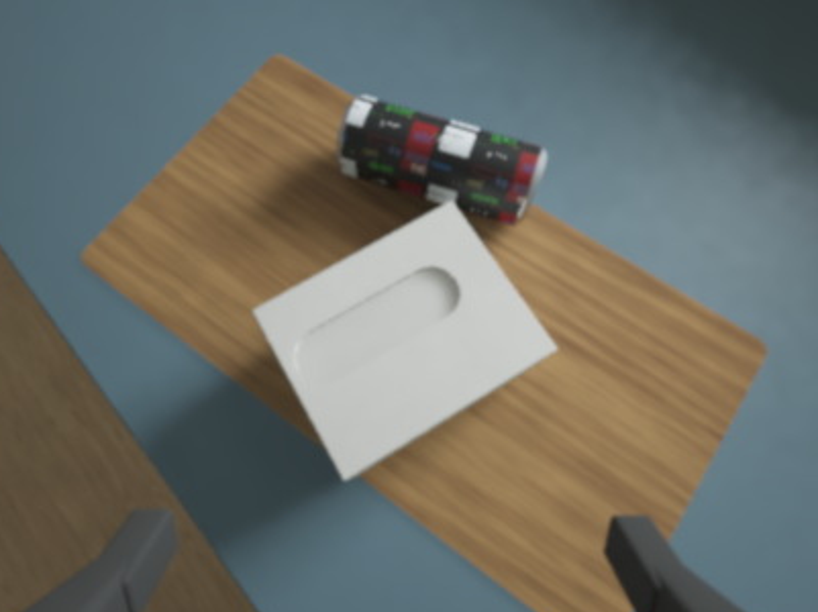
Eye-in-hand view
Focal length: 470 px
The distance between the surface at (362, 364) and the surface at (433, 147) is 148 millimetres.
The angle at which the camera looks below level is 72 degrees.
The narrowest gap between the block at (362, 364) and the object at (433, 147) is 23 millimetres.
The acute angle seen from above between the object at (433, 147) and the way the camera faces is 73 degrees.
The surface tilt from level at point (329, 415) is 0 degrees.
